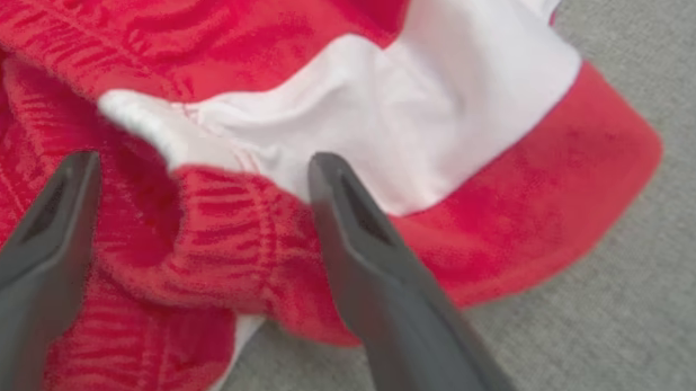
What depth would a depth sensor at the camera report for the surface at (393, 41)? Around 13.1 centimeters
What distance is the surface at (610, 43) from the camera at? Around 22.3 centimeters
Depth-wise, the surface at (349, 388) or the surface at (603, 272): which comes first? The surface at (349, 388)
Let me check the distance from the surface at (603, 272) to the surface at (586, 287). Around 0.8 centimeters
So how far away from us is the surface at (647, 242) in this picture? Around 16.9 centimeters
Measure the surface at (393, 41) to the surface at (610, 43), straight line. Around 12.7 centimeters
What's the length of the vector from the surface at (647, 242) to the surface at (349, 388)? Around 9.2 centimeters
